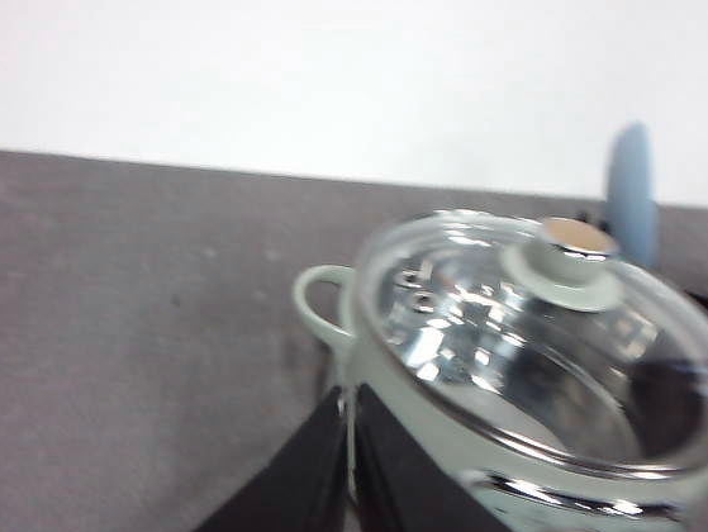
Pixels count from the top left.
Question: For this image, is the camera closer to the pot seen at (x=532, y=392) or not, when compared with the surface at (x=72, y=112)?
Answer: Yep.

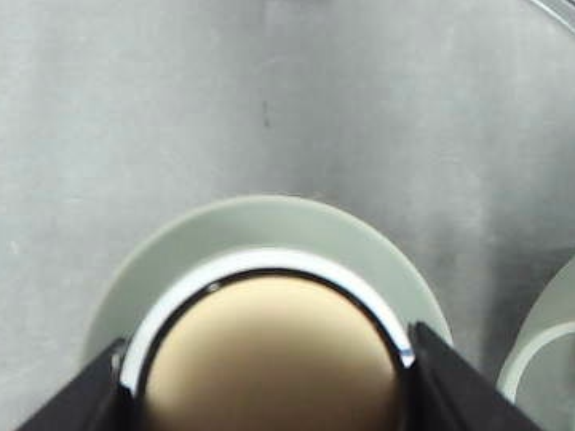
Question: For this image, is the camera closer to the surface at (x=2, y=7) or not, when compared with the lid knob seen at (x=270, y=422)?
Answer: Nope.

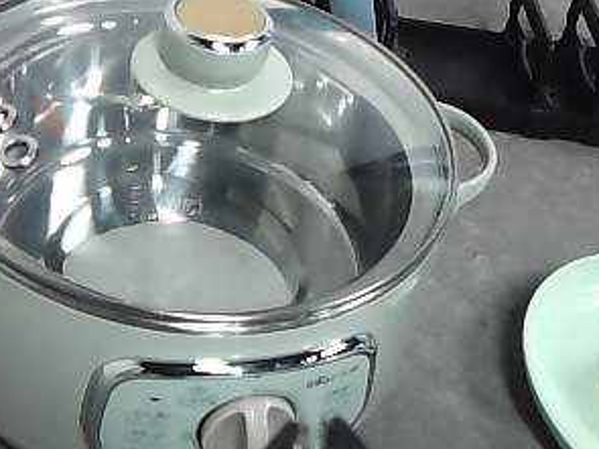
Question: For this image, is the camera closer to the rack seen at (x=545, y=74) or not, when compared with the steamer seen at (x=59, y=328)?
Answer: Nope.

